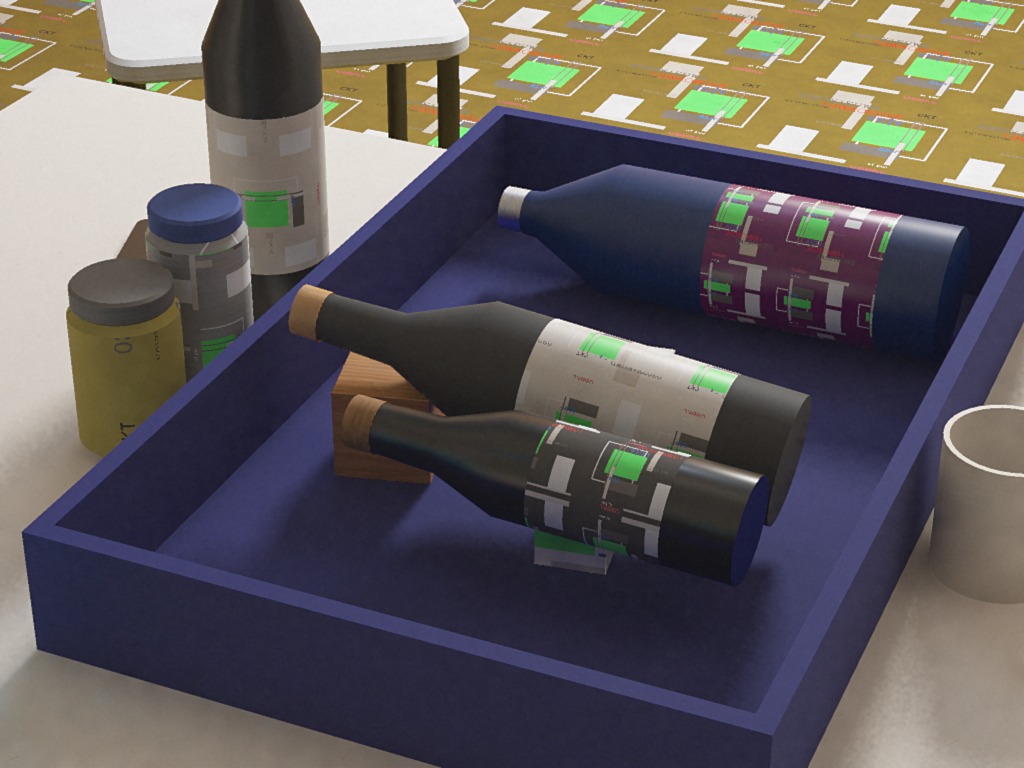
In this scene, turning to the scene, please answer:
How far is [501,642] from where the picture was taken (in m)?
1.162

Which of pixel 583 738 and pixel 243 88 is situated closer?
pixel 583 738

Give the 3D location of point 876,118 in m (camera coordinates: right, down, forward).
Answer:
(0.596, -0.434, 3.592)

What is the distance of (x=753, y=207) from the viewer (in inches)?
55.91

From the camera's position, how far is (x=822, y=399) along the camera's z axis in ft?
4.526

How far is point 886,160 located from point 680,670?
2415mm

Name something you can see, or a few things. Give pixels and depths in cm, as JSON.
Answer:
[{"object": "jar", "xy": [122, 347], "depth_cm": 127.1}]

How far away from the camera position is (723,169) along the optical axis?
1.533 m

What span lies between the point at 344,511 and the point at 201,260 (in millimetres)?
175

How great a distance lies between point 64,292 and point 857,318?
1.762 ft

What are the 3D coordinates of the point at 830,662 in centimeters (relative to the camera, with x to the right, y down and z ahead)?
(15.6, 13.7, 107.8)

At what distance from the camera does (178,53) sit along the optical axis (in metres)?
2.602

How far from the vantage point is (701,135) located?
11.583ft

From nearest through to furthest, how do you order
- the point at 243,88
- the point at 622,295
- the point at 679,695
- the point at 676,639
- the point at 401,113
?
the point at 679,695 → the point at 676,639 → the point at 243,88 → the point at 622,295 → the point at 401,113

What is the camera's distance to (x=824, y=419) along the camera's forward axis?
1.359 m

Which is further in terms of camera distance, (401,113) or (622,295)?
(401,113)

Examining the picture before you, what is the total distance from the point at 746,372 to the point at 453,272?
235 mm

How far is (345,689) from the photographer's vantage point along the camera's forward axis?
1.080m
